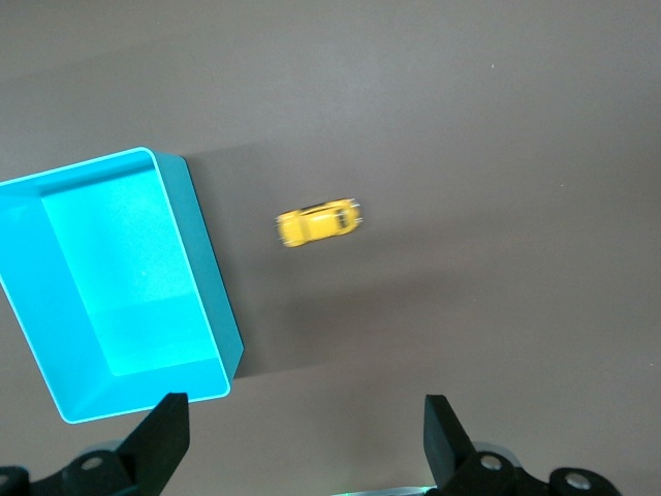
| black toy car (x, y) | Black toy car not visible. |
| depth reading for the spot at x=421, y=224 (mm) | 548 |
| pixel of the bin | x=198, y=258 |
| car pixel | x=318, y=223 |
